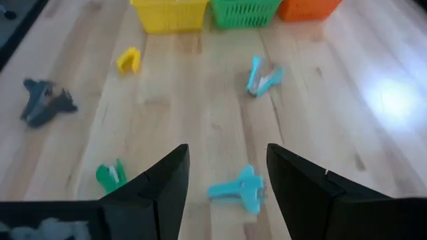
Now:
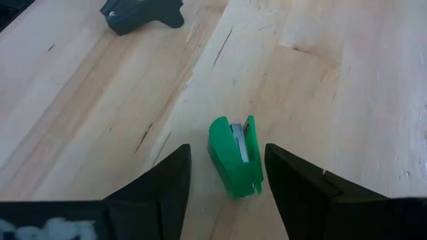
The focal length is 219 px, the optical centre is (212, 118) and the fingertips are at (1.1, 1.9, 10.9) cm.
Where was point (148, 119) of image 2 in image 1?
[67, 173]
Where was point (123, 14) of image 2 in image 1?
[36, 115]
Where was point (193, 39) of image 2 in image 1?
[85, 116]
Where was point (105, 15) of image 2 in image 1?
[23, 119]
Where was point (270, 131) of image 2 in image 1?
[138, 155]
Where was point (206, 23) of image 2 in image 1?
[92, 104]
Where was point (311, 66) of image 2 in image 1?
[155, 110]
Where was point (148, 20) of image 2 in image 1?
[54, 113]
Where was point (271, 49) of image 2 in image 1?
[132, 106]
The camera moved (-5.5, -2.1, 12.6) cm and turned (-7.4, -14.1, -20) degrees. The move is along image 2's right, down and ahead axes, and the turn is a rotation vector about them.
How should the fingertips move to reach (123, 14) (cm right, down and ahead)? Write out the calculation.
Match in image 1: (36, 115)
Lens distortion: small
Corrected for the turn = (36, 115) rotated by (7.4, 14.1, 20) degrees = (122, 45)
Disparity in y = 45 - 14 = 31 px
Pixels from centre = 45 - 118 = -73 px
Depth = (focal length · move down - pixels from centre · move ahead) / disparity = (219 · (-2.1) - (-73) · 12.6) / 31 = (-459.9 - (-919.8)) / 31 = 459.9 / 31 = 14.8 cm
Right of the camera = (x - centre x) · depth / focal length = (123 - 212) · 14.8 / 219 = -6.0 cm
Down from the camera = (y - centre y) · depth / focal length = (14 - 118) · 14.8 / 219 = -7.0 cm
Offset = (right, down, depth) - fingertips = (-6.0, -7.0, 14.8) - (1.1, 1.9, 10.9) = (-7.1, -8.9, 3.9) cm
Would the fingertips close on that exact spot? no
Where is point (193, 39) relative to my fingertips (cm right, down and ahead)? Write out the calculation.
Match in image 1: (85, 116)
Lens distortion: small
Corrected for the turn = (85, 116) rotated by (7.4, 14.1, 20) degrees = (159, 58)
Disparity in x = 159 - 193 = -34 px
Pixels from centre = 159 - 212 = -53 px
Depth = (focal length · move right - pixels from centre · move ahead) / disparity = (219 · (-5.5) - (-53) · 12.6) / (-34) = (-1204.5 - (-667.8)) / (-34) = -536.7 / (-34) = 15.8 cm
Right of the camera = (x - centre x) · depth / focal length = (193 - 212) · 15.8 / 219 = -1.4 cm
Down from the camera = (y - centre y) · depth / focal length = (39 - 118) · 15.8 / 219 = -5.7 cm
Offset = (right, down, depth) - fingertips = (-1.4, -5.7, 15.8) - (1.1, 1.9, 10.9) = (-2.5, -7.6, 4.9) cm
Would the fingertips close on that exact spot? no
